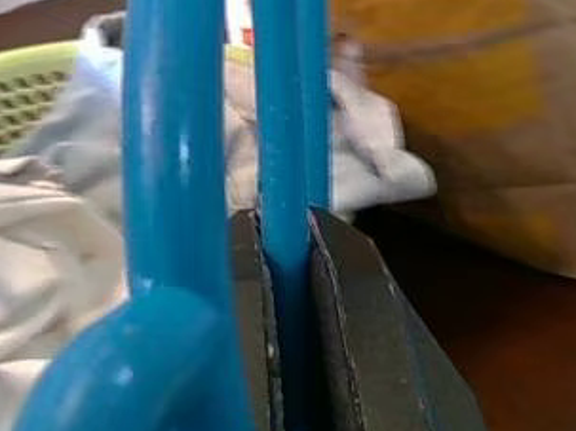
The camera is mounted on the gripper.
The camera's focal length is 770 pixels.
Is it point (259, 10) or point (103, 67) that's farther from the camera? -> Point (103, 67)
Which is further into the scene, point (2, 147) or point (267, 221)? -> Point (2, 147)
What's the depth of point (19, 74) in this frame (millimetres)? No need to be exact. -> 475 mm
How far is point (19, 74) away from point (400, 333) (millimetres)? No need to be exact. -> 448 mm
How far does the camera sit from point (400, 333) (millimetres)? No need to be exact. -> 79 mm
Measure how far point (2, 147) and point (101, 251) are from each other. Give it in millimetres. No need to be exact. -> 226 mm
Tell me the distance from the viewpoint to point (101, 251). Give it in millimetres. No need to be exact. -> 288 mm
